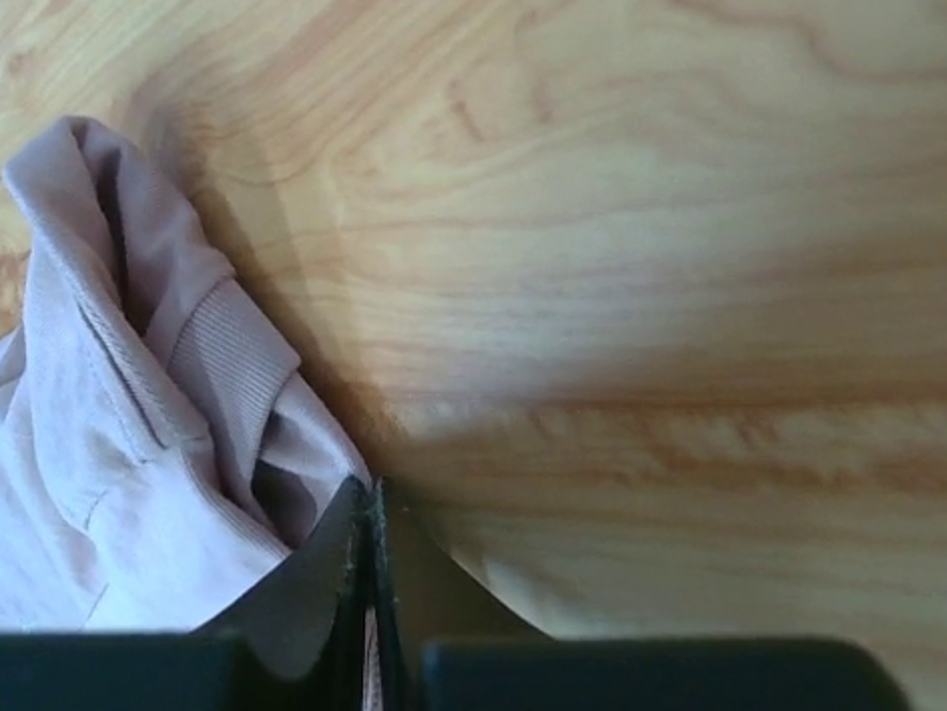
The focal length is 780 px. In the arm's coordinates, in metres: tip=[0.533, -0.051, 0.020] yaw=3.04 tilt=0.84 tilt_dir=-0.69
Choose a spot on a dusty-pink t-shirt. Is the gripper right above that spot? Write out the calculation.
Dusty-pink t-shirt: at (127, 416)
Going straight down, the gripper lands at: (384, 489)
Offset right in the picture ≈ -0.044 m
Offset up in the picture ≈ 0.011 m
Picture right, in the arm's axes = (cos(yaw), sin(yaw)) = (cos(3.04), sin(3.04)) = (-0.995, 0.101)
Picture up, in the arm's axes = (-sin(yaw), cos(yaw)) = (-0.101, -0.995)
Move = offset right × picture right + offset up × picture up = -0.044 × (-0.995, 0.101) + 0.011 × (-0.101, -0.995) = (0.043, -0.015) m
Goal = tip + move = (0.533, -0.051) + (0.043, -0.015) = (0.576, -0.066) m
Distance to move = √(0.043² + (-0.015)²) = 0.046 m
Lined up (within 0.02 m)? 0.046 ≥ 0.02, so no
